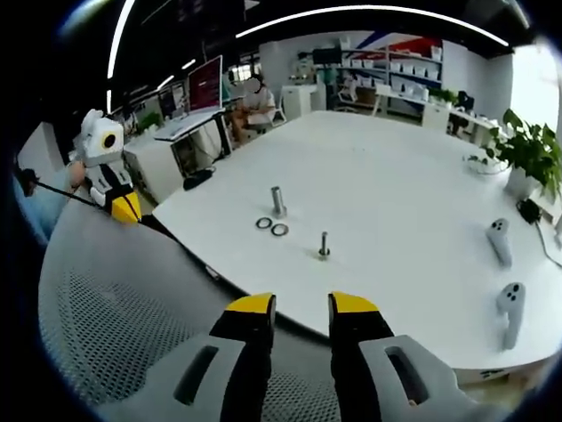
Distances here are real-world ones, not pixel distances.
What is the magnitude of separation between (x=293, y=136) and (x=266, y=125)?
2002 millimetres

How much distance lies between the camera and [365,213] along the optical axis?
1.230 feet

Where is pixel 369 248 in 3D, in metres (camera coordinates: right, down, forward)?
(0.157, 0.068, 0.307)

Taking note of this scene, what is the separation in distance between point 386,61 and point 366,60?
592mm

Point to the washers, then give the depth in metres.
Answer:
(263, 223), 0.403 metres

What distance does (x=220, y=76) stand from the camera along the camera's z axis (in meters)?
0.60

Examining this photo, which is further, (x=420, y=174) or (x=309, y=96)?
(x=309, y=96)

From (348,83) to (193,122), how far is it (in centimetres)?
479.5

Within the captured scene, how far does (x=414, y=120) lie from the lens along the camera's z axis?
351.3cm

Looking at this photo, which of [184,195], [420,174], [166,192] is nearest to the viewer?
[420,174]

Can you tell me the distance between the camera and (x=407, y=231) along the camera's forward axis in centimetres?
31.7

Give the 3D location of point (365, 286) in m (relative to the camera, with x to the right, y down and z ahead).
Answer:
(0.129, 0.117, 0.256)

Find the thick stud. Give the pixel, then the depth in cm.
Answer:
(277, 201), 38.6 cm

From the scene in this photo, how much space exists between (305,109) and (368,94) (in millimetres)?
2269

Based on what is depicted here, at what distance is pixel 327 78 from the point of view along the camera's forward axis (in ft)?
11.75

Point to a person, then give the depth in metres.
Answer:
[258, 100], 2.300 metres

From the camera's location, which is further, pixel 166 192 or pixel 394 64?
pixel 394 64

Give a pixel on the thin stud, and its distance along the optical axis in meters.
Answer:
(324, 246), 0.292 meters

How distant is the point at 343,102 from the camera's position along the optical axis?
412.3 centimetres

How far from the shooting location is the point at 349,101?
13.477 feet

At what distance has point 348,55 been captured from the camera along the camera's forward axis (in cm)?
392.7
